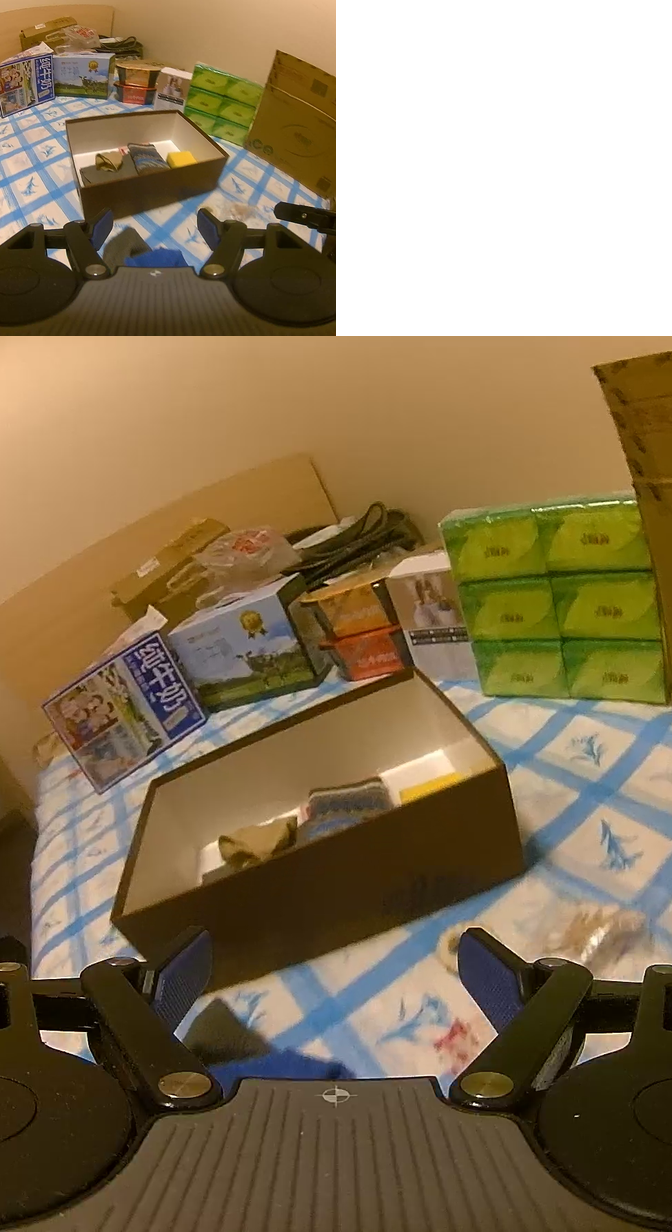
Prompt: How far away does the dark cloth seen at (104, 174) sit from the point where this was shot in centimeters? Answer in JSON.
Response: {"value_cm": 48}

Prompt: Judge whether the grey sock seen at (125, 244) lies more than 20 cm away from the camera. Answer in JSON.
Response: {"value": true}

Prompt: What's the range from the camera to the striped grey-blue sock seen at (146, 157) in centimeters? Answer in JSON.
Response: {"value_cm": 52}

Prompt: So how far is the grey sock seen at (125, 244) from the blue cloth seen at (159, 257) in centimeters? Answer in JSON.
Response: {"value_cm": 7}

